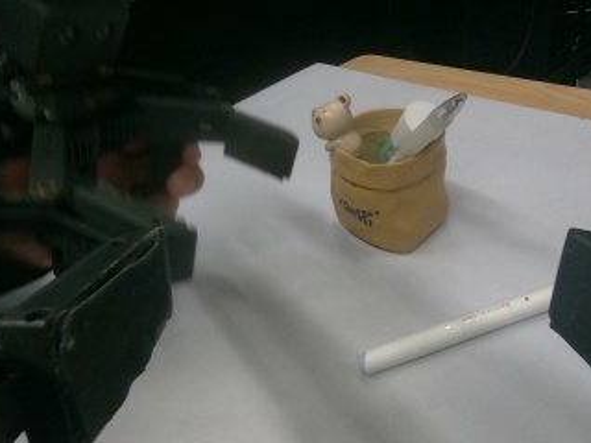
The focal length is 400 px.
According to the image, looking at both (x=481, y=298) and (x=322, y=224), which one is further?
(x=322, y=224)

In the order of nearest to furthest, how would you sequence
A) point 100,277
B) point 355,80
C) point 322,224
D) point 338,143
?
point 100,277
point 338,143
point 322,224
point 355,80

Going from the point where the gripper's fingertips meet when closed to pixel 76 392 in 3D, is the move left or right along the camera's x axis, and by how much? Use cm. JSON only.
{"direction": "left", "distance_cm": 4.8}

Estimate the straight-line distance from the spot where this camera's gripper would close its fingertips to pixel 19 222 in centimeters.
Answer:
12.0

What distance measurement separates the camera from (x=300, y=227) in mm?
332

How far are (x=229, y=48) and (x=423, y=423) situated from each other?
982mm

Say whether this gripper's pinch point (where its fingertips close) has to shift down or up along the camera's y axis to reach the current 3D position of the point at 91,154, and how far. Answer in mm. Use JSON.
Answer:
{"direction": "up", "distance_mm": 34}

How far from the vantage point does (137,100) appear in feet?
0.65

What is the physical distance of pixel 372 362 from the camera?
21.2cm

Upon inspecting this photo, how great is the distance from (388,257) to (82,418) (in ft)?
0.79

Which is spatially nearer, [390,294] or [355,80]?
[390,294]

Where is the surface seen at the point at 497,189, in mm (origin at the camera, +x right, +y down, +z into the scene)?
(159, -25, 305)

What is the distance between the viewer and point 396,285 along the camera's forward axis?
0.26 meters

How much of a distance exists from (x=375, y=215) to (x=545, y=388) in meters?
0.13

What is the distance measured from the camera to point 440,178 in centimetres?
25.8

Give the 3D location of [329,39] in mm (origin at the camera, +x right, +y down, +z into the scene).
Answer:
(106, -557, 1221)

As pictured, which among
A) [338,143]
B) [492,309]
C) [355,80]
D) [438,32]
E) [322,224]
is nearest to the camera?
[492,309]

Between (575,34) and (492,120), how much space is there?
1493mm

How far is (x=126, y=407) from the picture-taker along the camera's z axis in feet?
0.80

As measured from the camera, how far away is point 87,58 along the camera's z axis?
0.19m

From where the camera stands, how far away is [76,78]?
0.19 m

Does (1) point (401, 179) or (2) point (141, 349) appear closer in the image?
(2) point (141, 349)

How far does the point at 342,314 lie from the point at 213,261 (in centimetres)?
12.4

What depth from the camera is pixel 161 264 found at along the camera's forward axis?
0.278 ft

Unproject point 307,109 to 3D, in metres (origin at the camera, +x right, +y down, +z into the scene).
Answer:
(0.016, -0.142, 0.511)

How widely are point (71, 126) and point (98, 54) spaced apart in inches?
1.85

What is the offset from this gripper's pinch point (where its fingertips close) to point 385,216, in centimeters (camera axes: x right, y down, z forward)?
(4.3, -0.9, 14.9)
